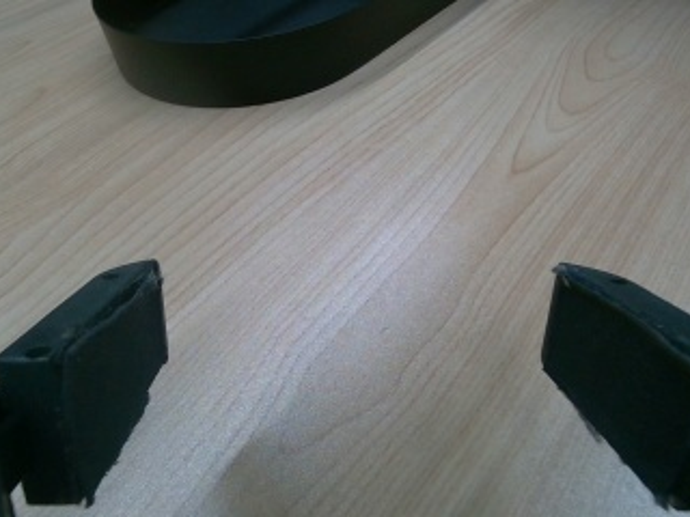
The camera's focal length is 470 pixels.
**From the camera's viewpoint, is the spot at pixel (456, 362) closer in than the spot at pixel (175, 212)?**
yes

**What's the depth of the spot at pixel (367, 87) in this frame? Roughly is fine.**
219 mm

**How far away from the viewer does the spot at pixel (305, 345) sit? Roughly is fine.**
135 mm

**The spot at pixel (281, 362) and the spot at pixel (229, 169): which one is nearer to the camera?**
the spot at pixel (281, 362)

**Can you tell how far the spot at pixel (656, 138) is from the camera? Roughly is fine.**
187 mm

